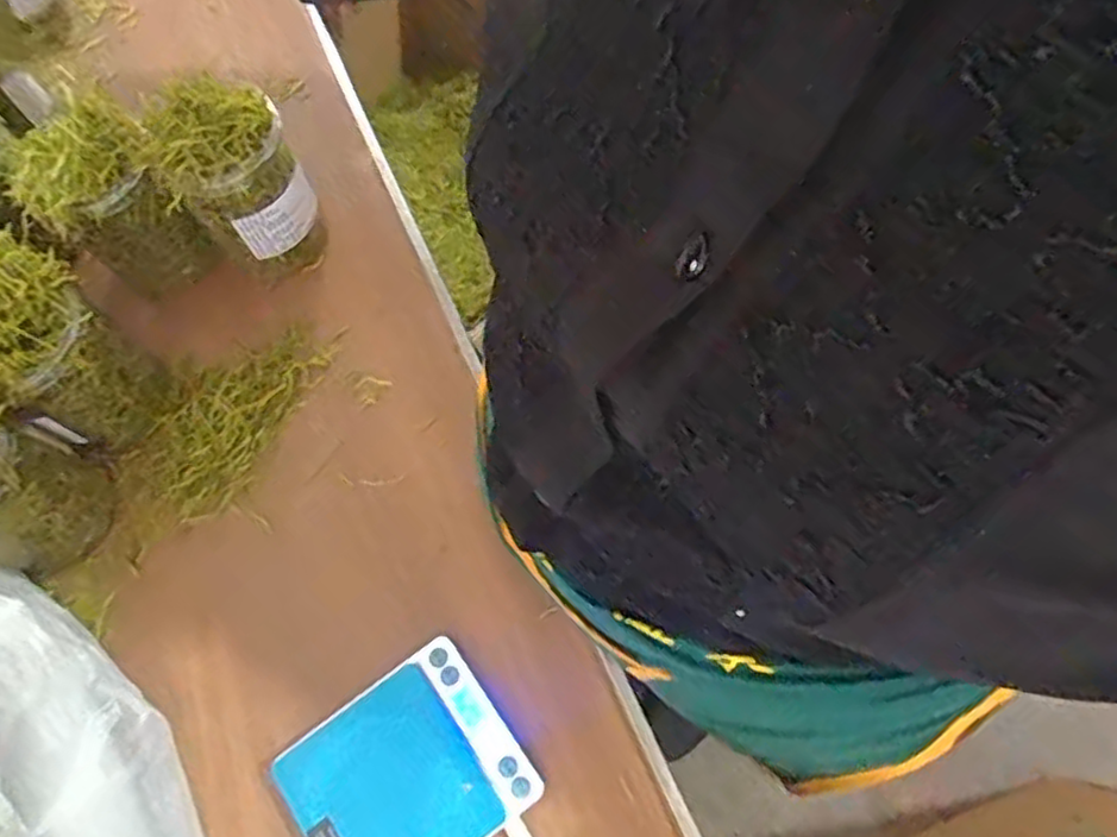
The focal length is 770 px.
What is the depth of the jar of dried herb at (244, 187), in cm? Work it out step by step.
Edge pixels: (188, 76), (280, 276)
Real size ~ 15.4 cm
Size in pixels = sqrt((280 - 188)**2 + (276 - 76)**2) = 220 px
Distance from the camera = focal length * real size / size in pixels = 770 * 15.4 / 220 = 53.9 cm
